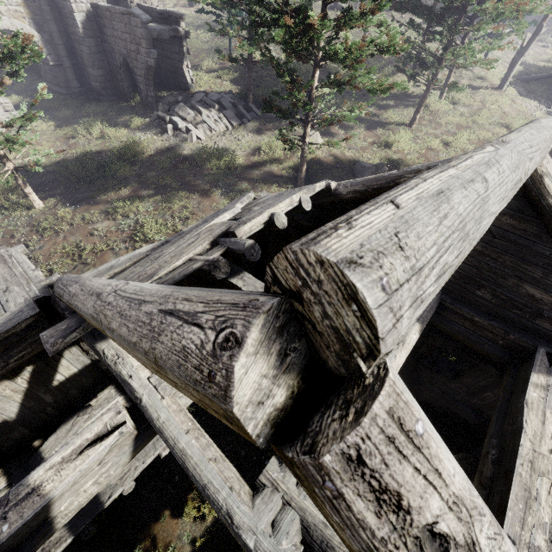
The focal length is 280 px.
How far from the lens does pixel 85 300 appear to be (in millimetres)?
2367

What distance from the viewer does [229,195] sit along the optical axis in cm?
1241

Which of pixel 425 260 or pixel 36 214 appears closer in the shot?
pixel 425 260

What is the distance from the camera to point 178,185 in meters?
13.3

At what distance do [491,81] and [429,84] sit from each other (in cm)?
1154

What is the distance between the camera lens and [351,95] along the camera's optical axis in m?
20.8

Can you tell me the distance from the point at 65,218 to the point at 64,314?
10.1 metres

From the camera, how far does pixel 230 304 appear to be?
0.94 m

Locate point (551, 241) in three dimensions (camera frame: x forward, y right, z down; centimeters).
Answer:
(393, 392, -48)

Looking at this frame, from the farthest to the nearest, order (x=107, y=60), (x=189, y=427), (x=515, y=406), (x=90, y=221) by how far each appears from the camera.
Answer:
(x=107, y=60) > (x=90, y=221) > (x=515, y=406) > (x=189, y=427)

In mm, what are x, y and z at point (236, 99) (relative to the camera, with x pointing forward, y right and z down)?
(18266, -2597, -11673)

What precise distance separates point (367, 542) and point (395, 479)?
20cm

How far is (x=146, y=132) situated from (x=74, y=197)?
6.37 m

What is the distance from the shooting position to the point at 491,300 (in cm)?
478

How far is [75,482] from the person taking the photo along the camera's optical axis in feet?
9.71

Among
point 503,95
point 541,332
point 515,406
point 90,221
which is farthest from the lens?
point 503,95

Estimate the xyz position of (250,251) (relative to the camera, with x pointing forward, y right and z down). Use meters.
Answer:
(3.79, -0.35, -0.34)

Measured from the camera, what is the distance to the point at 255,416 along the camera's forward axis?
30.8 inches

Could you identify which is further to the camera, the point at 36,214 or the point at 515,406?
the point at 36,214

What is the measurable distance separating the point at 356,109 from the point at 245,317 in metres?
12.8

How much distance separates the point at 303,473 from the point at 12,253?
7.31 metres

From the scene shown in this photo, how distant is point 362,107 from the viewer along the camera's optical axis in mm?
10992

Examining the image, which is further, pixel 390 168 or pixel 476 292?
pixel 390 168
